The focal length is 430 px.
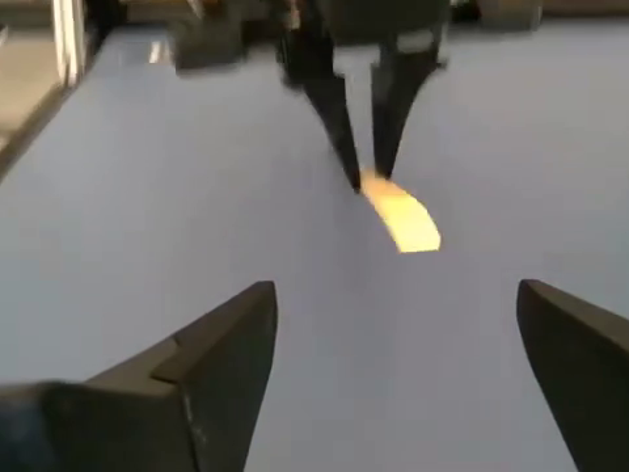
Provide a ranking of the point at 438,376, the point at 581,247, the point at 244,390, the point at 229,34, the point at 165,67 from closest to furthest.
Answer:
the point at 244,390 < the point at 229,34 < the point at 438,376 < the point at 581,247 < the point at 165,67

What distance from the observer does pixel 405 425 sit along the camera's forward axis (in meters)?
0.22

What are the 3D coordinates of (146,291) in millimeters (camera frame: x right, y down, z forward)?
(-112, 37, 297)

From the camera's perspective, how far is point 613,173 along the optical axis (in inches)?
12.57

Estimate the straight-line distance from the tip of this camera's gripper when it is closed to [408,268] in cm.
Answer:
18.2

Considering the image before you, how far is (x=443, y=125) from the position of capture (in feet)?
1.24

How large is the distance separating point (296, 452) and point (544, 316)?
173 mm

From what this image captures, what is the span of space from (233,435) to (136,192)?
317 millimetres

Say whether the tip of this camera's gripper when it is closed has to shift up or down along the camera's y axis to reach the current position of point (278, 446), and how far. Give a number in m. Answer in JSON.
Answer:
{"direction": "down", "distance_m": 0.092}

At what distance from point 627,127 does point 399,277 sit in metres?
0.26

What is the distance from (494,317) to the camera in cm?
25.4

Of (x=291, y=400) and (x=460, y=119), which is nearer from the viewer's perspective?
(x=291, y=400)

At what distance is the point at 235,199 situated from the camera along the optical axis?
0.34 m

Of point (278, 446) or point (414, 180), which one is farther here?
point (414, 180)

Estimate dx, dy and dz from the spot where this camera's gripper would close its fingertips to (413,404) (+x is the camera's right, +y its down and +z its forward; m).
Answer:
(0.034, 0.074, 0.121)

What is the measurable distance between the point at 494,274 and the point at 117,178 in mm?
311

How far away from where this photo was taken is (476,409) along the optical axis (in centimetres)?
22.2

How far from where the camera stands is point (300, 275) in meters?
0.29

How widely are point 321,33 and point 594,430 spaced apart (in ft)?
0.66

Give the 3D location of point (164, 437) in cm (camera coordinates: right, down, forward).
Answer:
(-1.9, 2.6, 5.7)

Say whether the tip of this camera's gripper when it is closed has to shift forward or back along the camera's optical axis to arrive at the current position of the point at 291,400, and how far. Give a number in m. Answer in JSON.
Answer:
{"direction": "forward", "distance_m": 0.131}

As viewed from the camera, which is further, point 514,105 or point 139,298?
point 514,105

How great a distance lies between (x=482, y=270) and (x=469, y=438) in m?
0.11

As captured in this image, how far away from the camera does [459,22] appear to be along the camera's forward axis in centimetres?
49.3

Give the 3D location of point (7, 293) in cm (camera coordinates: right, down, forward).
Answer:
(-20.9, 3.9, 30.9)

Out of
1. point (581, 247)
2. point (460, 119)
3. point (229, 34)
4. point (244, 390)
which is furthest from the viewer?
point (460, 119)

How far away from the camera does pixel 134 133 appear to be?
41.5 centimetres
